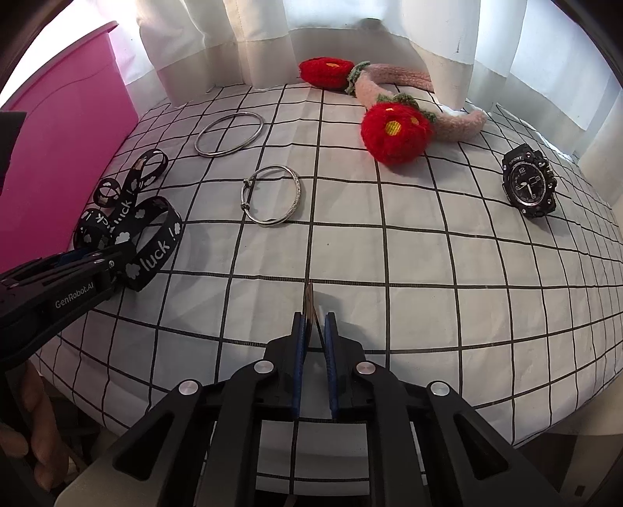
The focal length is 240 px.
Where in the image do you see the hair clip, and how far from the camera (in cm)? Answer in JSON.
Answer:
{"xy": [310, 302], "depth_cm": 13.4}

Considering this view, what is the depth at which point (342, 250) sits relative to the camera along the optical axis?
0.15 metres

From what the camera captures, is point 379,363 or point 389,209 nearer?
point 379,363

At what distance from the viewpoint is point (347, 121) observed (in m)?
0.20

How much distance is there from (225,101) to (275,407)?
313 mm

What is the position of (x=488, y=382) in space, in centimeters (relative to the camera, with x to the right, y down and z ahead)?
(11.0, 7.2, 10.8)

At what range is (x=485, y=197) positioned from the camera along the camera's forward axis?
0.527ft

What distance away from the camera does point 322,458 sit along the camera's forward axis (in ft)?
0.32

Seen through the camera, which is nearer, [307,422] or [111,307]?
[307,422]

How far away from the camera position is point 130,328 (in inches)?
5.10

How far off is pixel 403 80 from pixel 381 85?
0.04m

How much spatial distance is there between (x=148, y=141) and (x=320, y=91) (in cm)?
22.0

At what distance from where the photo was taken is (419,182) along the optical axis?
0.544 feet

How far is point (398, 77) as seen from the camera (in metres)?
0.23

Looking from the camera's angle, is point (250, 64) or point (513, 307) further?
point (250, 64)

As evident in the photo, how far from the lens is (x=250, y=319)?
13.1cm

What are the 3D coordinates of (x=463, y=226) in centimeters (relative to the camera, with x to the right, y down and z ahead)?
(11.2, -3.0, 15.0)

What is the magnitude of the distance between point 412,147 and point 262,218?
0.12m
